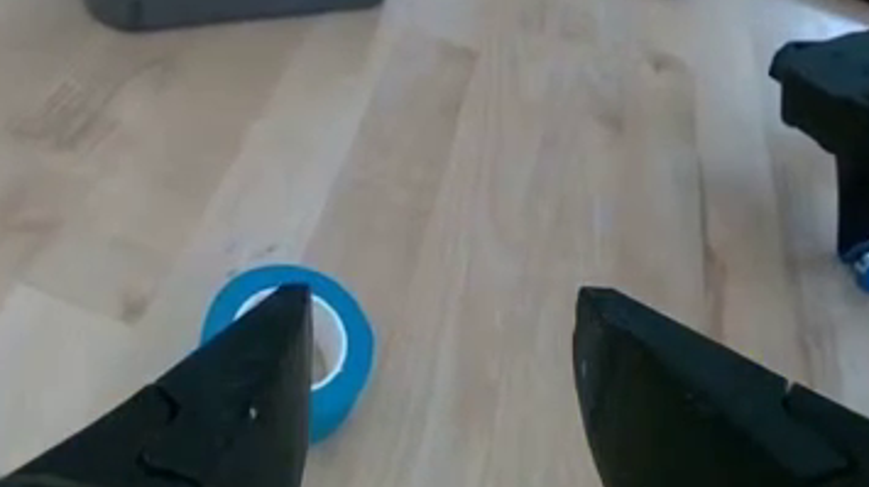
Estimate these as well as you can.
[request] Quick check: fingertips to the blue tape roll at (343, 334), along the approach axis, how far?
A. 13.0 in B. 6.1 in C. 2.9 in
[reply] B
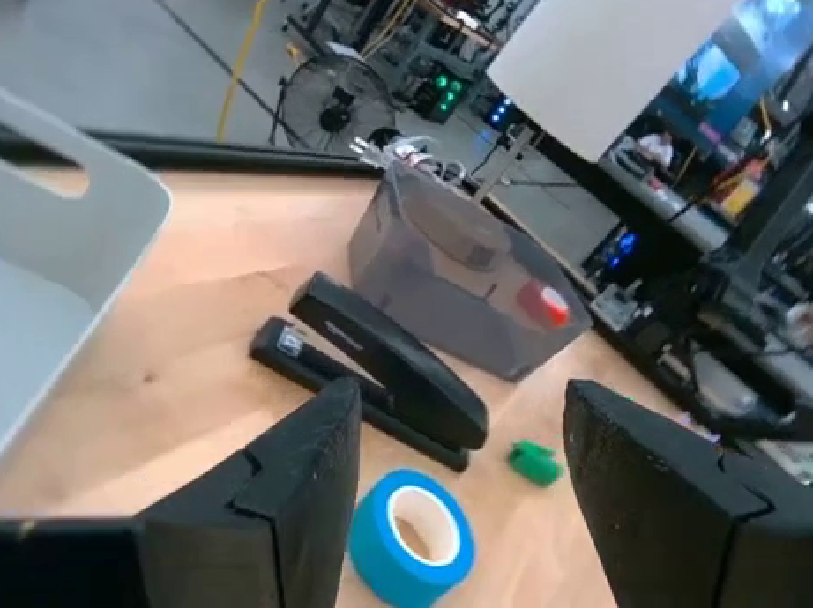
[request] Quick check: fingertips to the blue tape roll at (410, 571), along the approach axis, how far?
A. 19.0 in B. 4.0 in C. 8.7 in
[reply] B
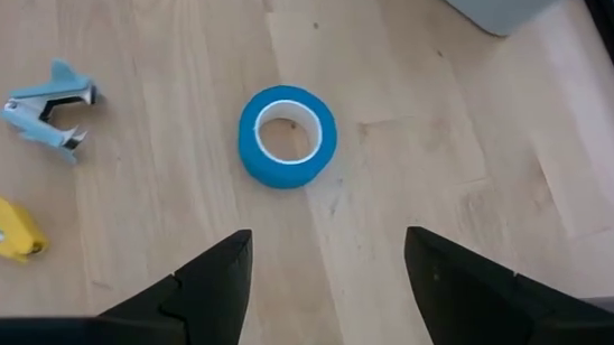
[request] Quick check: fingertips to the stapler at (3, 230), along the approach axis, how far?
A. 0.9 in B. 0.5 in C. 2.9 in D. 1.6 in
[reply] C
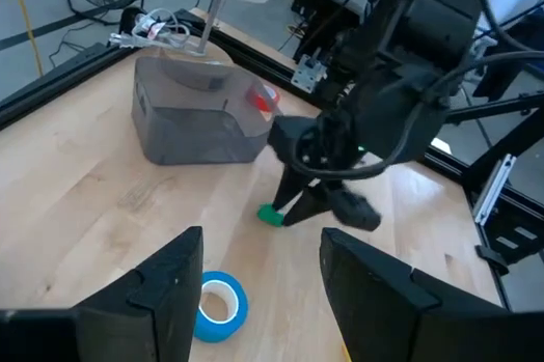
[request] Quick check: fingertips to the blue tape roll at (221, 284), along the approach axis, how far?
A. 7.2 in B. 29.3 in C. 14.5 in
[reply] A
